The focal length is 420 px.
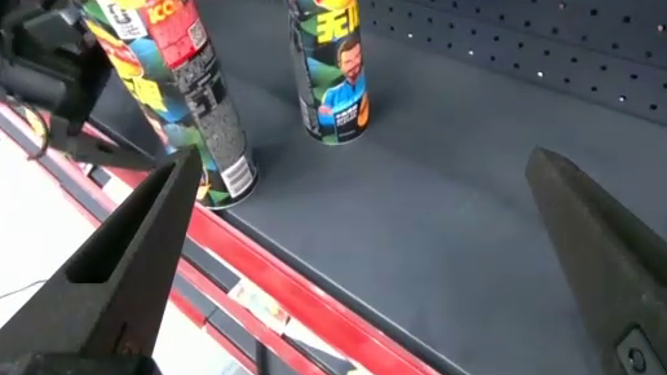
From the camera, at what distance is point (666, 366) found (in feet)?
0.239

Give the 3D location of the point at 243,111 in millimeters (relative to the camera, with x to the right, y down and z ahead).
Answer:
(-96, -80, 447)

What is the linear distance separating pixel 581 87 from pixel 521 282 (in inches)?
8.54

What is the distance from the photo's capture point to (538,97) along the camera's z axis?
41.4cm

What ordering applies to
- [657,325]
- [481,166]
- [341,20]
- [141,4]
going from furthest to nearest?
[481,166] → [341,20] → [141,4] → [657,325]

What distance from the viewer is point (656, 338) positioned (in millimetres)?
75

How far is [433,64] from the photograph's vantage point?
1.508ft

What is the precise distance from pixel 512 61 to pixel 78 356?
17.59 inches

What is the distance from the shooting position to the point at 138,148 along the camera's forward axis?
426 millimetres

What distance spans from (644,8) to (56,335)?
418mm

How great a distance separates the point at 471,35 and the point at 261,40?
0.834ft

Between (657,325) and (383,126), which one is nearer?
(657,325)

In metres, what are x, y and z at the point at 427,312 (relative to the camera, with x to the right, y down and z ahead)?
(0.063, 0.084, 0.291)

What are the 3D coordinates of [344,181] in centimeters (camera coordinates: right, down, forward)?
(0.9, -0.5, 37.0)

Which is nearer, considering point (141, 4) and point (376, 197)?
point (141, 4)

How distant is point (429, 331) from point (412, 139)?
0.178 meters

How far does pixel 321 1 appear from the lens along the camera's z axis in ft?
0.893

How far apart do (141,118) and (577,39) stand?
1.435 feet

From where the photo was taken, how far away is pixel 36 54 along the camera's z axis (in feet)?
1.071

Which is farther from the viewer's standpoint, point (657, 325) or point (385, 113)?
point (385, 113)

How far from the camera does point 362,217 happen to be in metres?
0.345

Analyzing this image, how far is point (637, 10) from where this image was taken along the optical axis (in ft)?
1.081

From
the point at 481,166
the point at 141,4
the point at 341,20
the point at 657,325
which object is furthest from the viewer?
the point at 481,166
